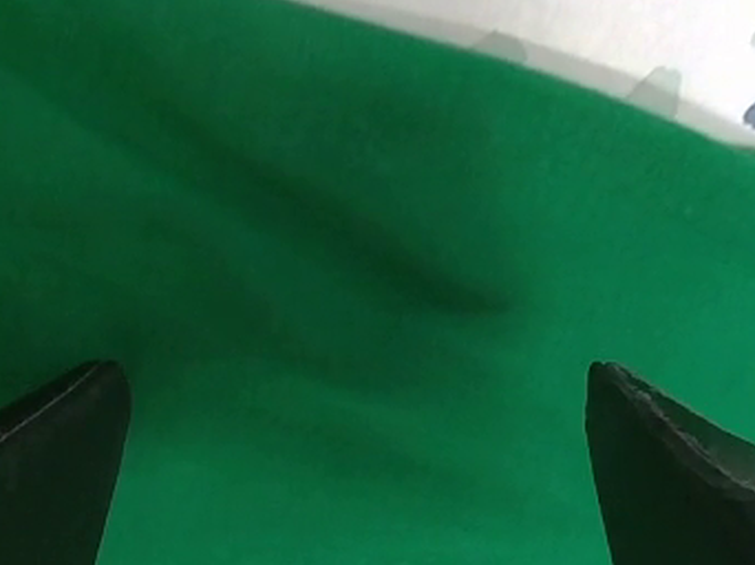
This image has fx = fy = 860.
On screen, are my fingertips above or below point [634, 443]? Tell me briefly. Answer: The fingertips appear above point [634, 443] in the image.
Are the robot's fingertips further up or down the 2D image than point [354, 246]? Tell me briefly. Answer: In the 2D image, the robot's fingertips appear further down.
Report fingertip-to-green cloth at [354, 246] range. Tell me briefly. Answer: Roughly 2.4 cm.
